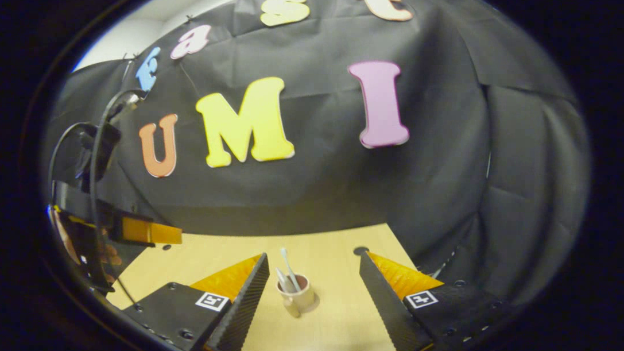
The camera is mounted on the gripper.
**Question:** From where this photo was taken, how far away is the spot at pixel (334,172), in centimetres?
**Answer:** 64.9 cm

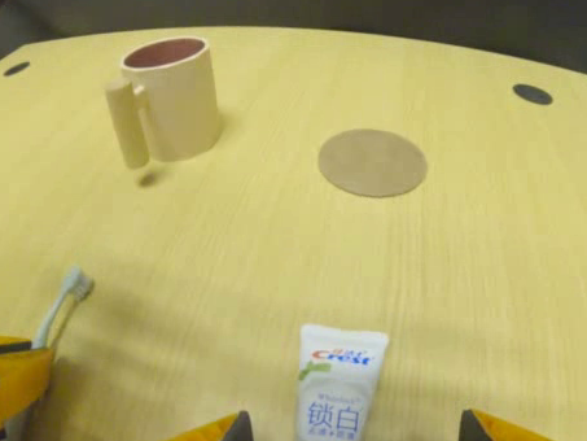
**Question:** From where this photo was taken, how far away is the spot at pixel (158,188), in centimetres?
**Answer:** 34.4 cm

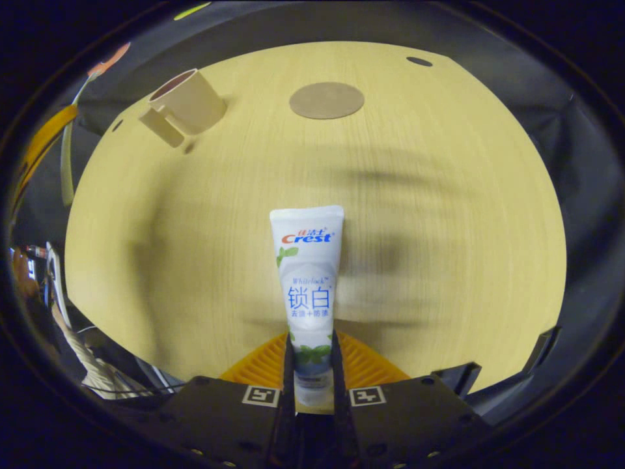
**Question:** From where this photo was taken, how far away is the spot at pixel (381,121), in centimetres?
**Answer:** 17.7 cm

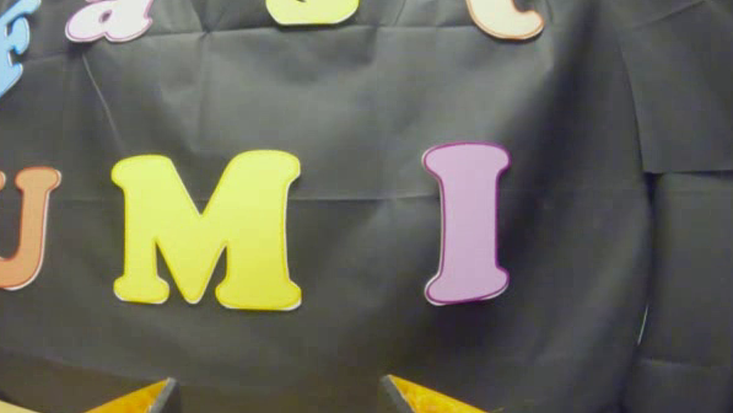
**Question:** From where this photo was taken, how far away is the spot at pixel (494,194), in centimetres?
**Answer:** 83.3 cm

